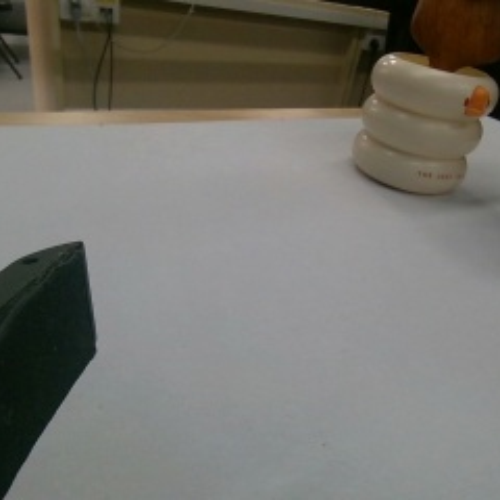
Input: I'm about to grab the cream holder. How wide is it?
(1) 2 in (2) 4 in
Output: 2
Input: What depth would a depth sensor at the camera report for the cream holder?
(1) 14 in (2) 23 in (3) 39 in
Output: 1
